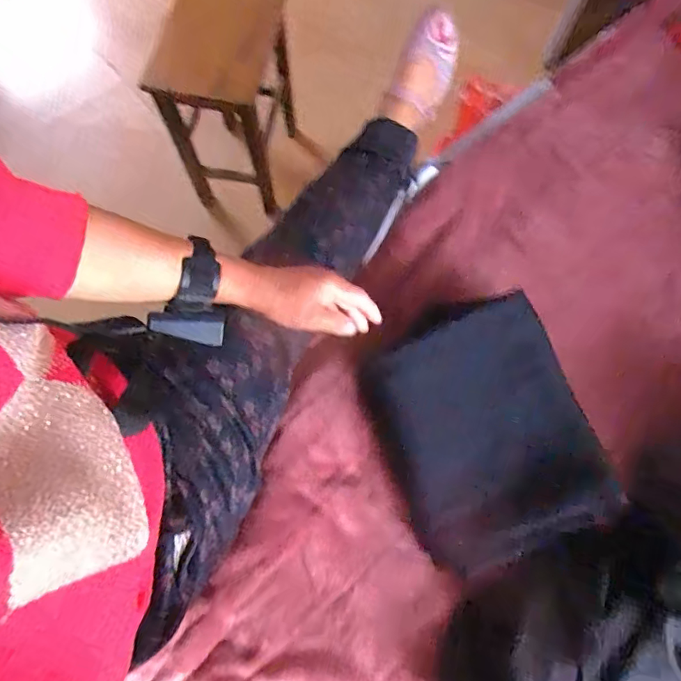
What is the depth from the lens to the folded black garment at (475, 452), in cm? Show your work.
Edge pixels: (428, 311), (536, 549)
Real span across the line of sight ≈ 31.7 cm
Span in the image = √((536 − 428)² + (549 − 311)²) = 261 px
Focal length ≈ 490 px
Depth = focal length × real span ÷ span in the image = 490 × 31.7 ÷ 261 = 59.5 cm
